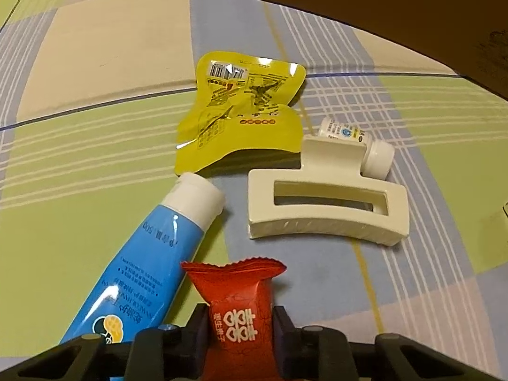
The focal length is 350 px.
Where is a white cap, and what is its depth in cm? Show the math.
Location: (194, 198)
Edges: (173, 185), (218, 214)
Apparent span = √((218 − 173)² + (214 − 185)²) = 54 px
True span ≈ 2.7 cm
Depth = focal length × true span / apparent span = 350 × 2.7 / 54 = 17.5 cm
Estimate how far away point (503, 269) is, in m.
0.185
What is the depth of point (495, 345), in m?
0.164
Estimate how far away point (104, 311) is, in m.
0.159
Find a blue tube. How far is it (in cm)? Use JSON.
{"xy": [132, 297], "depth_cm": 16.0}
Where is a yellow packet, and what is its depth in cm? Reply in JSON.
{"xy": [244, 94], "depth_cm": 20.7}
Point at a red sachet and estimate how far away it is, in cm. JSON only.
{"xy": [236, 291], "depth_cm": 14.3}
